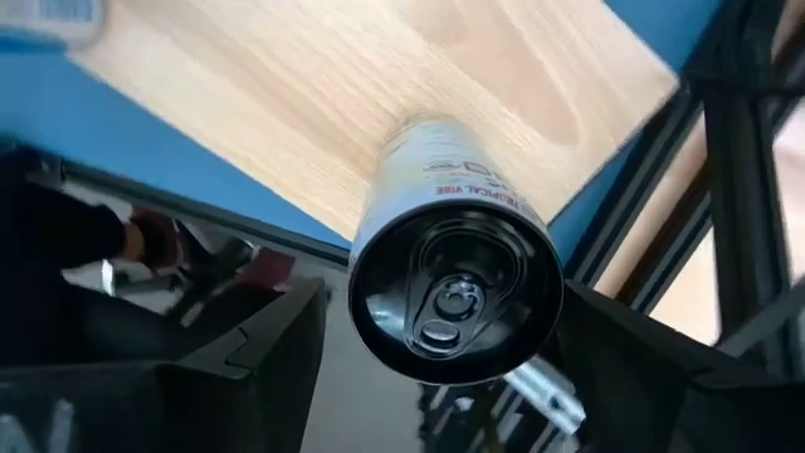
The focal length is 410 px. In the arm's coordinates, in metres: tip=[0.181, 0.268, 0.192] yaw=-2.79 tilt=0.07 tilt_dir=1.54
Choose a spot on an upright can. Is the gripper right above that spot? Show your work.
Upright can: at (454, 215)
Spot straight below the gripper: (447, 295)
Error right in the picture: about -0.001 m
Error up in the picture: about 0.025 m
Picture right, in the arm's axes = (cos(yaw), sin(yaw)) = (cos(-2.79), sin(-2.79)) = (-0.939, -0.344)
Picture up, in the arm's axes = (-sin(yaw), cos(yaw)) = (0.344, -0.939)
Move = error right * picture right + error up * picture up = -0.001 * (-0.939, -0.344) + 0.025 * (0.344, -0.939) = (0.010, -0.023) m
New position = tip + move = (0.181, 0.268) + (0.010, -0.023) = (0.191, 0.245) m
Distance to move = sqrt(0.010^2 + (-0.023)^2) = 0.025 m
Lined up (within 0.02 m)? 0.025 >= 0.02, so no
